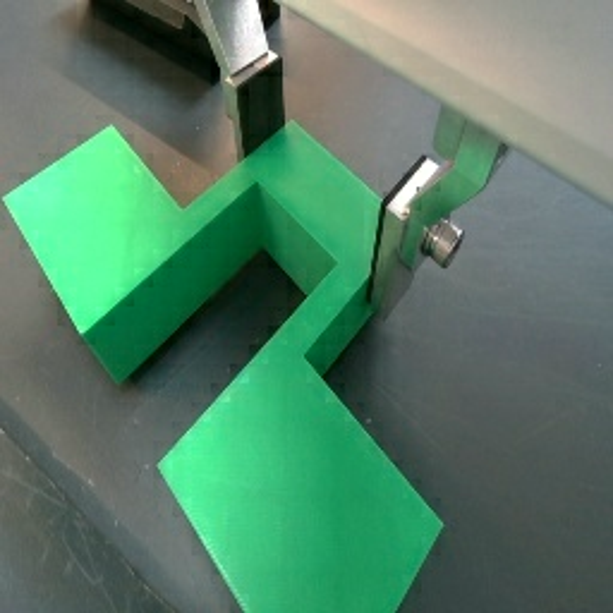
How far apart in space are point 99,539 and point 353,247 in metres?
0.11

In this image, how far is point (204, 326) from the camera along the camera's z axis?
0.16 m

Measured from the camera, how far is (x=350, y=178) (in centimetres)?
15.3

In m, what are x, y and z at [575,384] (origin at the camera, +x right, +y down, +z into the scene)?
(0.111, 0.024, 0.149)

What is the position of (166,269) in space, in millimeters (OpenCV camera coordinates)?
(-50, -10, 138)

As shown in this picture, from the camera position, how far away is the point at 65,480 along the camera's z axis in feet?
0.43

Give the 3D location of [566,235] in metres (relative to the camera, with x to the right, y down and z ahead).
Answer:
(0.129, -0.025, 0.179)

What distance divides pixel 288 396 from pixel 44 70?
0.738 feet

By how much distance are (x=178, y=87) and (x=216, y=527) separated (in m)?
0.19

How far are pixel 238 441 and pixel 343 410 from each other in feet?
0.10

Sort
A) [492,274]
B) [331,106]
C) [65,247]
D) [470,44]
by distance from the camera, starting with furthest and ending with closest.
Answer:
[331,106]
[492,274]
[65,247]
[470,44]

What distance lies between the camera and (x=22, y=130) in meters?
0.20

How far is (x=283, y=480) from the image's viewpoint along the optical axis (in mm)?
104

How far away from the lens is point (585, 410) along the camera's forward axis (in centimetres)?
14.4

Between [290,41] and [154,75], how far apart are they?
0.284ft

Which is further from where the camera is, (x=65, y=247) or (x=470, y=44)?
(x=65, y=247)

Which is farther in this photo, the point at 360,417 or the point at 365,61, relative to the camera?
the point at 365,61

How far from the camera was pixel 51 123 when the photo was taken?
0.672 feet

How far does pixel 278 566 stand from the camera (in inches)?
3.74

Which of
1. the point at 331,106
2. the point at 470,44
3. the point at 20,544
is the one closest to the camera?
the point at 470,44

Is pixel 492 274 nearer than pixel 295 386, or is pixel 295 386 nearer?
pixel 295 386

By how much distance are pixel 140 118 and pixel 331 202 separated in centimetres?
12.7

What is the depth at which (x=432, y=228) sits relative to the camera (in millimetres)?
113
